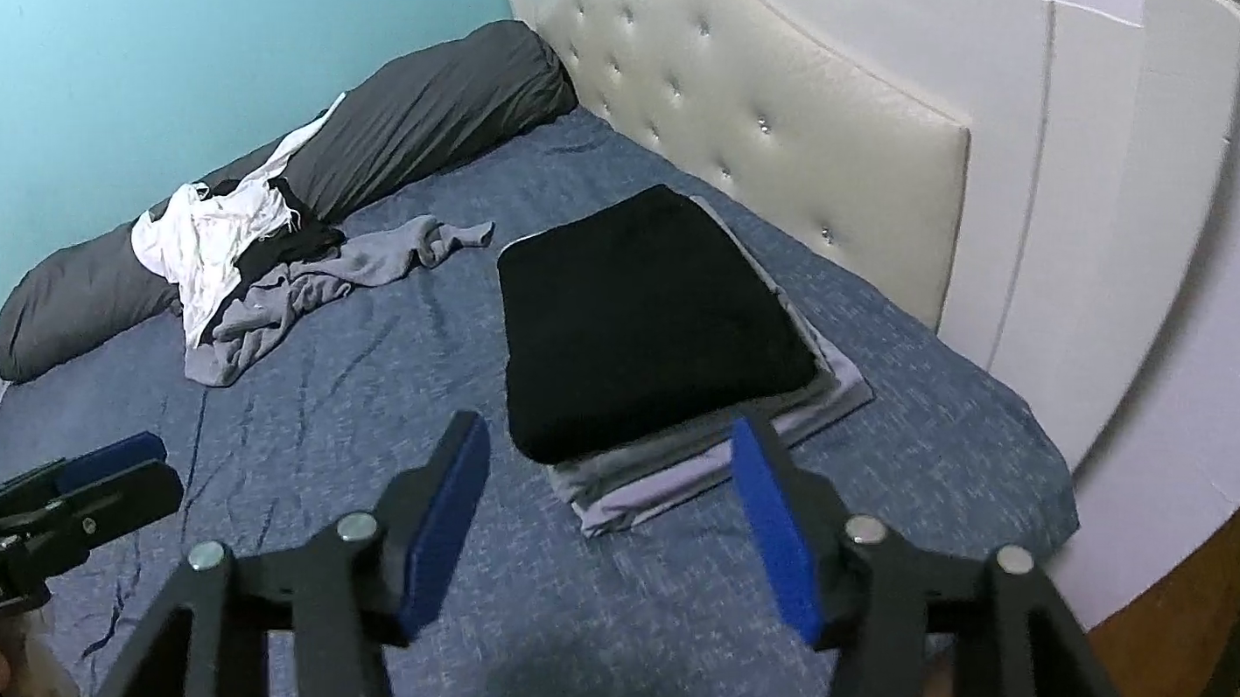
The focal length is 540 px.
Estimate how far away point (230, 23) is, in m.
0.98
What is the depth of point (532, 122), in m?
1.08
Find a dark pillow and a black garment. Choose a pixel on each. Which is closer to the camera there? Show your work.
Dark pillow: at (438, 106), depth ≈ 101.7 cm
Black garment: at (638, 319), depth ≈ 40.6 cm
Depths: 40.6 < 101.7
Answer: black garment
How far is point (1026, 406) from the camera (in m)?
0.35
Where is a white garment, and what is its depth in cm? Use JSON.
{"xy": [196, 244], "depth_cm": 86.9}
